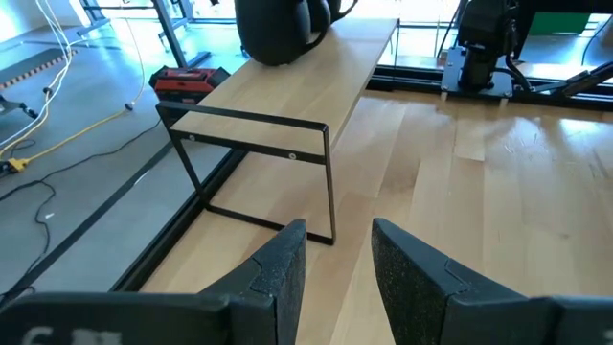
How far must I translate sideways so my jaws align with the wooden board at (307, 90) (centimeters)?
1.3 centimeters to the left
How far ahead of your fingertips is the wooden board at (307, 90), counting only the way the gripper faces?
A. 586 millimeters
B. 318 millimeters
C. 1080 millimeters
B.
